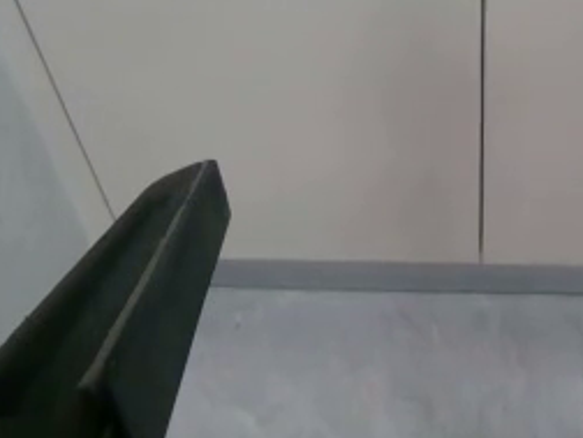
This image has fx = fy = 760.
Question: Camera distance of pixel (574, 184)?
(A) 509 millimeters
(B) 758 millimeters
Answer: B

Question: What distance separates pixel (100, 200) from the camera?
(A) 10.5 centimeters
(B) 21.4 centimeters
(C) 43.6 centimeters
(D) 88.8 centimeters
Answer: D

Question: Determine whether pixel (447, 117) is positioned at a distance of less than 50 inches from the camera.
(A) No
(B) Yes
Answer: B

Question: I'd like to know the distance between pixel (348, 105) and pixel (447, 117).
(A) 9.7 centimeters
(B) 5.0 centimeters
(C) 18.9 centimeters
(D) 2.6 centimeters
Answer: A

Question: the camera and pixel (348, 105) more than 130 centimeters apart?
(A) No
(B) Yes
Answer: A

